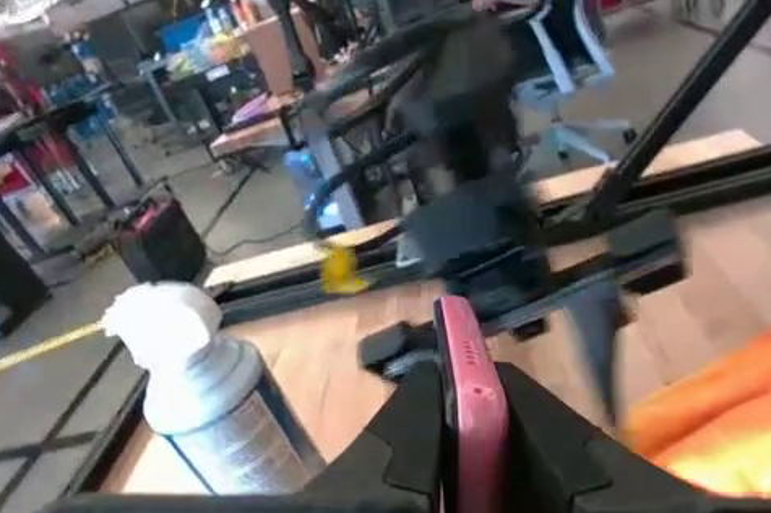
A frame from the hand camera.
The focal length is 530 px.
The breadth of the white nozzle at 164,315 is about 46 millimeters.
